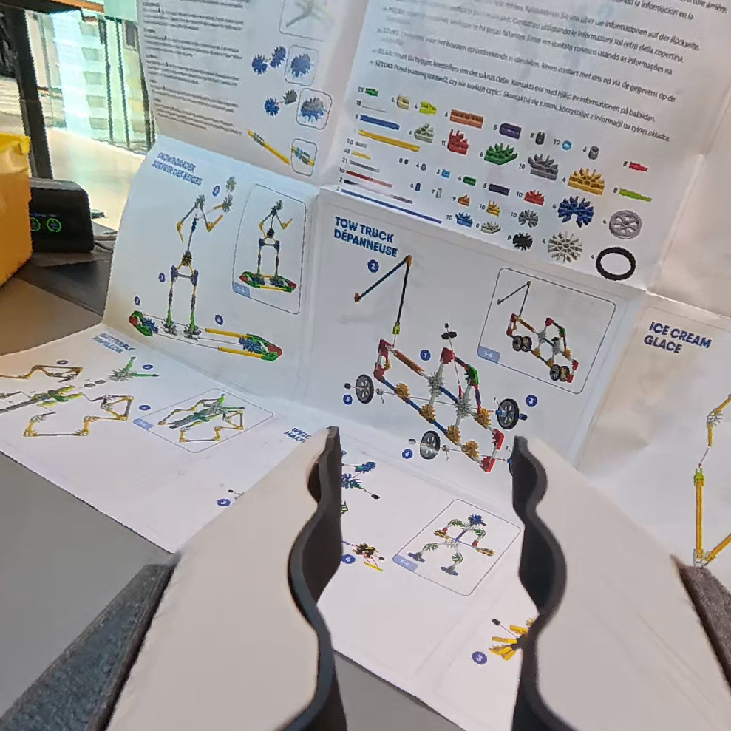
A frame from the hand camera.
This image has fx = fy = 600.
camera depth of the surface at x=156, y=336	0.48 metres.
greater camera distance (the surface at x=432, y=465, the surface at x=86, y=507)	The surface at x=432, y=465.
camera-to-surface at x=259, y=81 distance	0.40 metres.
